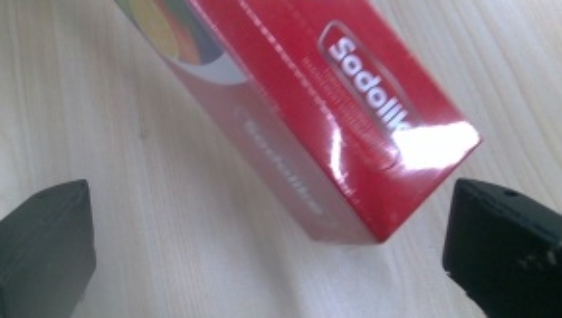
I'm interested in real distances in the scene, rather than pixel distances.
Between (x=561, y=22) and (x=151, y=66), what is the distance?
9.93 inches

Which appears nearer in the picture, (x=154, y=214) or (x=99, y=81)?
(x=154, y=214)

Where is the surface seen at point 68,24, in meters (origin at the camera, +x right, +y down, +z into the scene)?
(-0.133, -0.084, 0.250)

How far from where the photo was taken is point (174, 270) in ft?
0.66

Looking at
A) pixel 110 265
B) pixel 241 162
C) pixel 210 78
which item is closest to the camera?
pixel 210 78

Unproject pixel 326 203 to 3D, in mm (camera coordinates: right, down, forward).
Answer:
(14, 14, 136)

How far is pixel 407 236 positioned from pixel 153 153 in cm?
14.0

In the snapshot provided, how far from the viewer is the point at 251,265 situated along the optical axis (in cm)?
20.6

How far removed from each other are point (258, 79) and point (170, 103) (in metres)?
0.13

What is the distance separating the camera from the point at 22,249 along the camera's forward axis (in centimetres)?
6.3

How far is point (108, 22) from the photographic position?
0.829ft

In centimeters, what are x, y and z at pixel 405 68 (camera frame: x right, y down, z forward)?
(3.6, -2.6, 12.8)

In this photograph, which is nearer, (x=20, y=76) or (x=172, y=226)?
(x=172, y=226)

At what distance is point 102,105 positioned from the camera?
9.09 inches

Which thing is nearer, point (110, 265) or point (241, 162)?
point (110, 265)

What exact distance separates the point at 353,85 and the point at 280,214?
10.7cm

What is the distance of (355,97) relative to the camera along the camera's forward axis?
125 millimetres

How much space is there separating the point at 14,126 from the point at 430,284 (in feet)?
0.78

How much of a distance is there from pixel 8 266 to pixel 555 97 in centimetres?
28.6

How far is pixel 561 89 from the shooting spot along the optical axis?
26.1cm

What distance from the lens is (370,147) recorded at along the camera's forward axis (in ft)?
0.41

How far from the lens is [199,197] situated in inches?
8.51

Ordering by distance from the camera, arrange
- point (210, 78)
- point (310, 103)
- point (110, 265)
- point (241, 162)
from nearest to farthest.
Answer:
point (310, 103) → point (210, 78) → point (110, 265) → point (241, 162)
